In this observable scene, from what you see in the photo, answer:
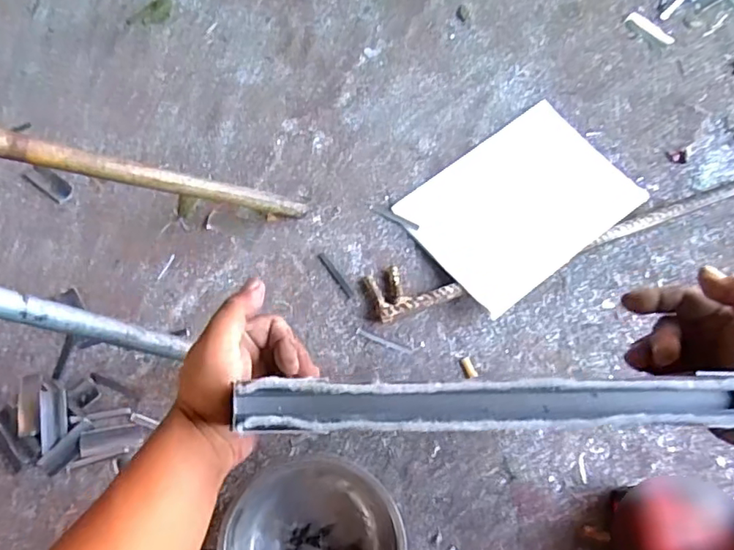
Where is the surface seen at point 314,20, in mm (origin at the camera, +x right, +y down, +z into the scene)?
(-87, -415, 907)

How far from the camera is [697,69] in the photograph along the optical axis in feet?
2.983

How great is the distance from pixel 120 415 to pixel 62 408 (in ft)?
0.239

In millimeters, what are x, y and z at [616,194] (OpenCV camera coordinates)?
(355, -115, 821)

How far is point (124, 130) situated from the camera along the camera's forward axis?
2.725ft

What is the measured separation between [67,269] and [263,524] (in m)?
0.437

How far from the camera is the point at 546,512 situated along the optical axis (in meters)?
0.694

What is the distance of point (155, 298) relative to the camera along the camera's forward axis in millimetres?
753

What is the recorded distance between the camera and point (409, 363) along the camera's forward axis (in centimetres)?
74.6

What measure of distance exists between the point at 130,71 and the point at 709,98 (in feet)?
2.969

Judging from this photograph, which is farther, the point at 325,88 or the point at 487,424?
the point at 325,88

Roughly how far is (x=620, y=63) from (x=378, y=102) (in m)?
0.388

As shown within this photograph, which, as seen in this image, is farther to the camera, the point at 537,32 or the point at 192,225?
the point at 537,32

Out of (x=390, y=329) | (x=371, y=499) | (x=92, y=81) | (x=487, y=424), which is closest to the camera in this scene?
(x=487, y=424)

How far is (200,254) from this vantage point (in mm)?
775

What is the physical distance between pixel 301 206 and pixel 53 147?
0.339 metres

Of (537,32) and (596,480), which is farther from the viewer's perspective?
(537,32)

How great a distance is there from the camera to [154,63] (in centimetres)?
87.4

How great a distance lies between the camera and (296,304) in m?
0.763

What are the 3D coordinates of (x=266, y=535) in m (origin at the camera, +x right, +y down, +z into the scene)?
(-0.122, 0.316, 0.673)

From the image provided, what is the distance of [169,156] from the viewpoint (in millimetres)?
817

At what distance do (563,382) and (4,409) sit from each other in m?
0.692

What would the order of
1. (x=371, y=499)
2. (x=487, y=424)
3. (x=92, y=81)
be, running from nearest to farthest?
(x=487, y=424) < (x=371, y=499) < (x=92, y=81)
